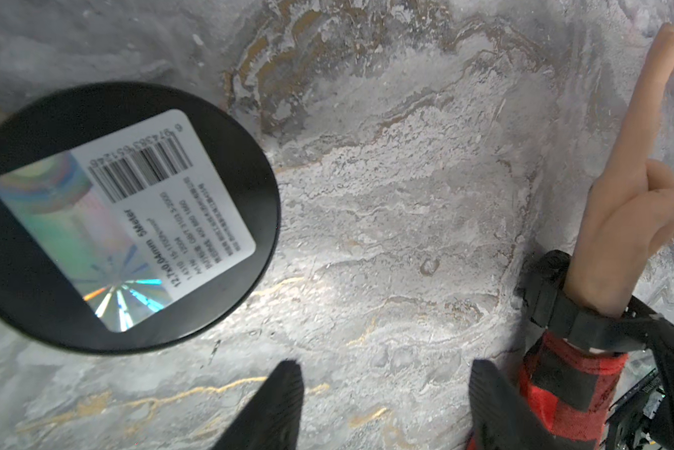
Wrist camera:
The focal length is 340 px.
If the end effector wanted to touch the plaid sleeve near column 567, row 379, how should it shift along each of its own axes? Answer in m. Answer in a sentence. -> In gripper coordinates, the offset from the fingertips to the plaid sleeve near column 567, row 379 is 0.125 m right, 0.128 m down and 0.092 m forward.
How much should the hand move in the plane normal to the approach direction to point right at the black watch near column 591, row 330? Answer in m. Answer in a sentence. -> To center the black watch near column 591, row 330 on the tool axis, the gripper moves 0.133 m right and 0.088 m down.
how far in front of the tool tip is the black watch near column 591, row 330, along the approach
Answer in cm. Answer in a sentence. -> Only counting the approach direction, the black watch near column 591, row 330 is forward of the fingertip plane by 9.6 cm.
